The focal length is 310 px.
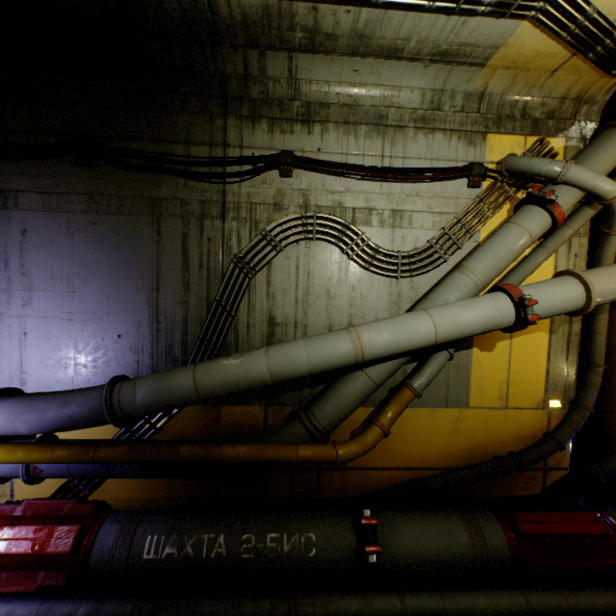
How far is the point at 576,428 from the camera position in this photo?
5.00 m

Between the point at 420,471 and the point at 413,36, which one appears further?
the point at 420,471

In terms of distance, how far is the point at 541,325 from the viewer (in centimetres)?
518

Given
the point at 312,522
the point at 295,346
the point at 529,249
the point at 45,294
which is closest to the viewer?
the point at 295,346

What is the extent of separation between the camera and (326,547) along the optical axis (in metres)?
3.90

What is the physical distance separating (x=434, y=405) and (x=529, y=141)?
180 inches

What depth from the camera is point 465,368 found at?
514cm

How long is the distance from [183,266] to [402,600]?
519 centimetres

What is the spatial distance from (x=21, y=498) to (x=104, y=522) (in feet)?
6.89

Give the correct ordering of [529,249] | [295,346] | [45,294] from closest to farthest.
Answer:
[295,346], [45,294], [529,249]

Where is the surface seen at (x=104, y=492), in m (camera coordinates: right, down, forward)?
(-3.25, 2.95, 4.92)

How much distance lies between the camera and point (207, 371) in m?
3.74

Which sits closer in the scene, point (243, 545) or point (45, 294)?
point (243, 545)

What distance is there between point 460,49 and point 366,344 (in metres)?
4.17

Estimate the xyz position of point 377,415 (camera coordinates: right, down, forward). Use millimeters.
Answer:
(985, 1515, 4348)

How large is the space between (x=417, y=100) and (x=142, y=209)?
4.57m

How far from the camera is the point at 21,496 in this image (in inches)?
191

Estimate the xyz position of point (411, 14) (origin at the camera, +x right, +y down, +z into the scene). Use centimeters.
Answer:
(123, -348, 366)

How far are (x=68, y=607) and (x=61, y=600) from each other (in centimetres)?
16

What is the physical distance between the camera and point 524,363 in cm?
520

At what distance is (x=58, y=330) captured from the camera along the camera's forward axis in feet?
15.5

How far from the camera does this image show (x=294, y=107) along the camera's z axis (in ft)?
15.6
